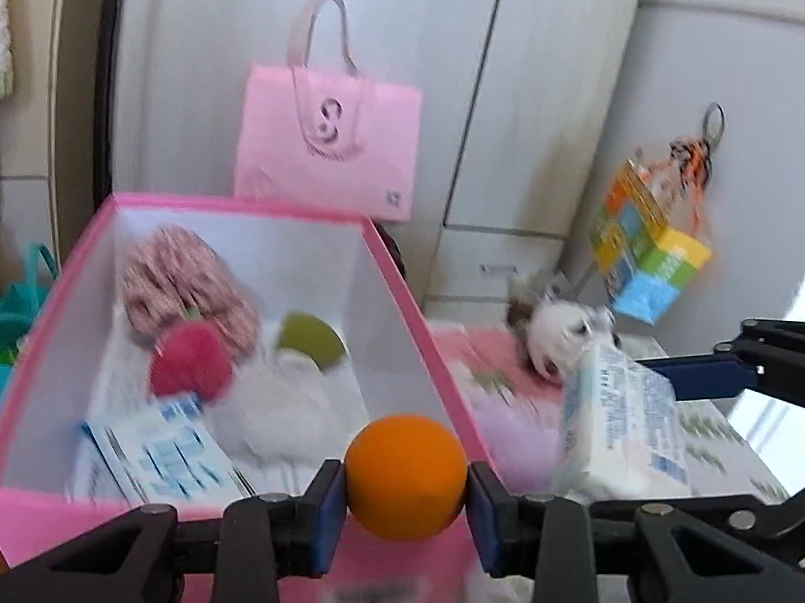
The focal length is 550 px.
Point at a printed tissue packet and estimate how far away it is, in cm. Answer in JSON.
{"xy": [162, 454], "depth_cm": 28.0}
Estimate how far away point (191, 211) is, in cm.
37.8
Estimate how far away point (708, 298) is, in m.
0.857
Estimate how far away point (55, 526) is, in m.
0.152
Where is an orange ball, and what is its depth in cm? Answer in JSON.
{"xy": [405, 464], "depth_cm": 14.2}
